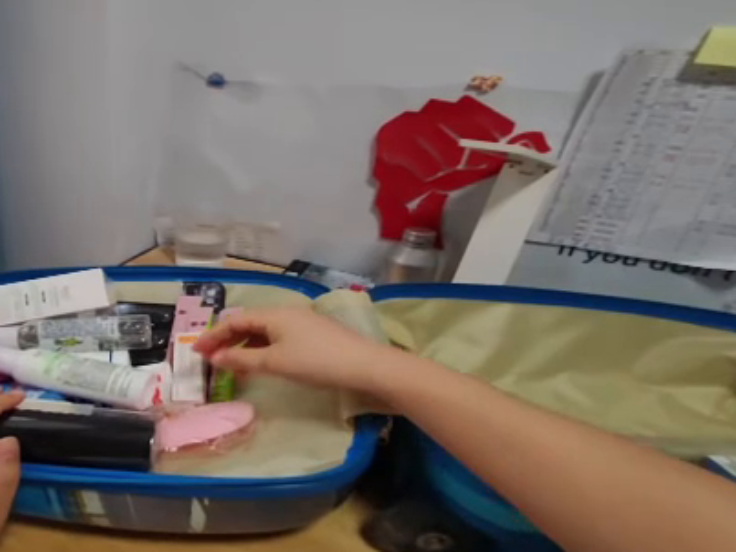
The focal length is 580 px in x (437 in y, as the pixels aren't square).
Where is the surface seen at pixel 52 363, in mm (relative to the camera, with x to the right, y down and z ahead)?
(-235, 93, 407)

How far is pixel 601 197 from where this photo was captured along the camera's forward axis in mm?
787

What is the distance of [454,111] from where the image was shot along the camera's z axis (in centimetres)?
75.3

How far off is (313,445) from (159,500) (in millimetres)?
103

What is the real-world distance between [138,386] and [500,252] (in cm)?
51.7

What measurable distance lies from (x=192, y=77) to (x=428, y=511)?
2.454 feet

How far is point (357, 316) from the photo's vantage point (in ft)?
1.709

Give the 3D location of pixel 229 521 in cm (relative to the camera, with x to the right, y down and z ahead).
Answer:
(-8.2, 19.2, 35.7)

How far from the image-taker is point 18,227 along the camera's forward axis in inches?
30.64

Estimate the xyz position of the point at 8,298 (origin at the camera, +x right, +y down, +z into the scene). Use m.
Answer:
(-0.318, 0.033, 0.464)

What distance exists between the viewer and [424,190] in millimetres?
813

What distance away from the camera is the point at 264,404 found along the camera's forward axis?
0.450 m

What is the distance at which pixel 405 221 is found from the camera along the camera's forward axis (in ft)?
2.753

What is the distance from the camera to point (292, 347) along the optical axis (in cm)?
36.6

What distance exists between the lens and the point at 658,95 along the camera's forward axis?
715 millimetres
